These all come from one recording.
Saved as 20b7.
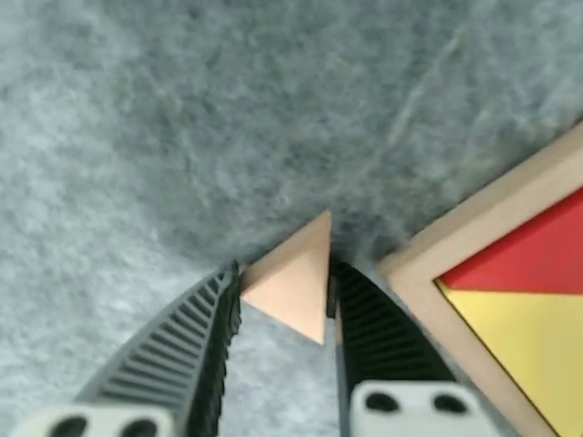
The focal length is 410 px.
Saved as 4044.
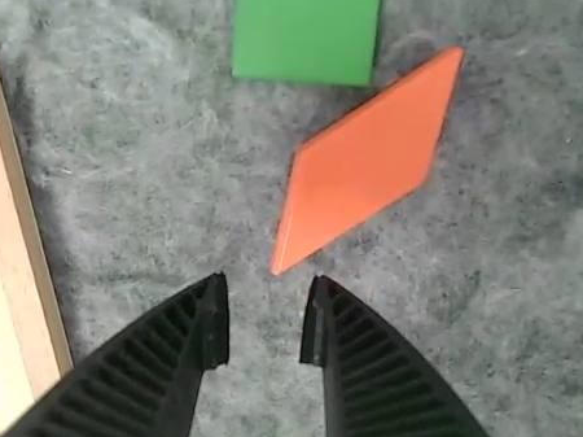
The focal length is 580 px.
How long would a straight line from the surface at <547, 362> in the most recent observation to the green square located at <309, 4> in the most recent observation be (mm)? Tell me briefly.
My estimate is 121 mm.
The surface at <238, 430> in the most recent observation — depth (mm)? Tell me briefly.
Looks like 180 mm.
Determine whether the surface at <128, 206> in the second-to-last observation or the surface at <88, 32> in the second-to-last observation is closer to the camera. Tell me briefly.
The surface at <88, 32> in the second-to-last observation is closer.
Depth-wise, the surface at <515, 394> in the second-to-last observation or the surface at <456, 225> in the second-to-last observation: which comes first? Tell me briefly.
The surface at <456, 225> in the second-to-last observation is closest.
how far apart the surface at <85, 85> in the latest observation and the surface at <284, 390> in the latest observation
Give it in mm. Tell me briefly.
approx 104 mm
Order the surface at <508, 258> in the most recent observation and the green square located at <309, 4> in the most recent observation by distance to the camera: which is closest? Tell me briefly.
The nearer one is the green square located at <309, 4> in the most recent observation.
